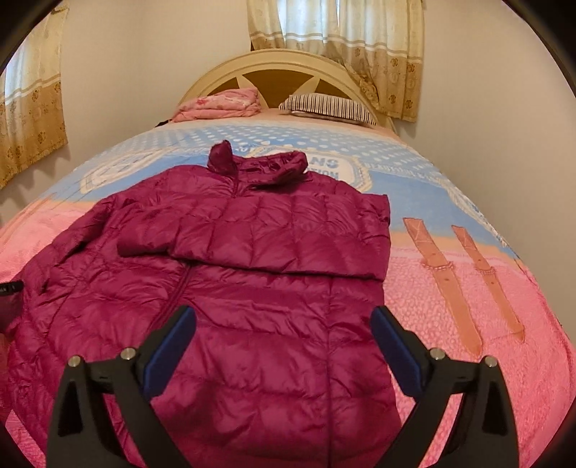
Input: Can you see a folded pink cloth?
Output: Yes.
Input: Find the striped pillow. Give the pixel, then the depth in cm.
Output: (328, 108), 118.9 centimeters
